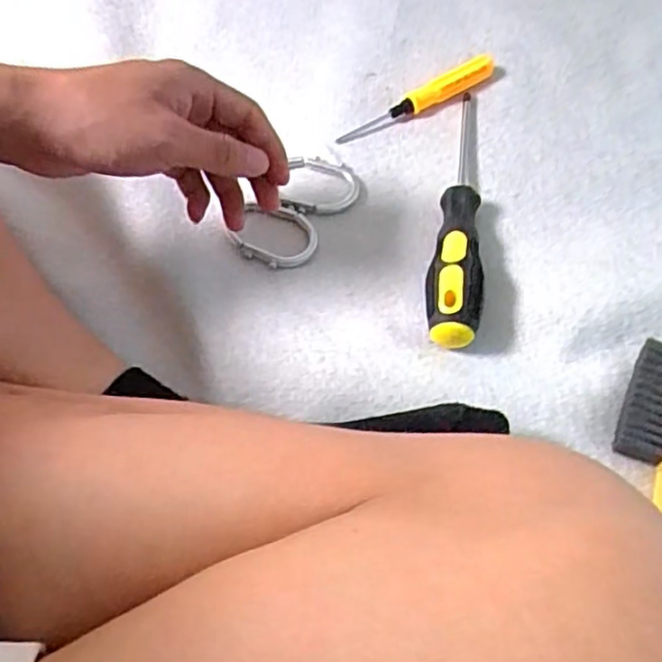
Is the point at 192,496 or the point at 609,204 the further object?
the point at 609,204

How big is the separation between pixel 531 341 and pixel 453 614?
26.6 cm

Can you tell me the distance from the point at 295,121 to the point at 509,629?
418 mm

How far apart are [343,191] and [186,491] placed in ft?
0.93

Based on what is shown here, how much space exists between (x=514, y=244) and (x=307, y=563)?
0.30 meters

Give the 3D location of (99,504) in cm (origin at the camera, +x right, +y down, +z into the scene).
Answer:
(-7.2, 5.4, 20.9)

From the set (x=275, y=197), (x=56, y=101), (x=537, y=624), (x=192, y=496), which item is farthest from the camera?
(x=275, y=197)

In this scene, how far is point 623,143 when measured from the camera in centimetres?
45.7

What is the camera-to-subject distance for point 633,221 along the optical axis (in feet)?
1.38

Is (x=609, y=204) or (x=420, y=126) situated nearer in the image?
(x=609, y=204)

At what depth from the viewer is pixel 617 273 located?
39.5cm

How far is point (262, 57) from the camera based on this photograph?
52.2cm

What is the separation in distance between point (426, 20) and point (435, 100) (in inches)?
3.69

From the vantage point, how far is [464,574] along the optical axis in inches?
5.86

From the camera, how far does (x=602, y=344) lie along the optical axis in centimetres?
38.0

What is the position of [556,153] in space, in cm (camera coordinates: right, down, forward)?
(15.1, -11.9, 45.4)

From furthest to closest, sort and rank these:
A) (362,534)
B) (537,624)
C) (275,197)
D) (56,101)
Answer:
(275,197) → (56,101) → (362,534) → (537,624)

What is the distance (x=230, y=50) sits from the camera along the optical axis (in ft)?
1.77

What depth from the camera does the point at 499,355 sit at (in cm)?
38.2

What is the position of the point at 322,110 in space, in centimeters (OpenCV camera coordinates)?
(-0.6, -16.0, 49.1)

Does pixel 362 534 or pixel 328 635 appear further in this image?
pixel 362 534

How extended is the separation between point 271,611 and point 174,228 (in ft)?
1.03

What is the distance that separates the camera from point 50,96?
0.31m
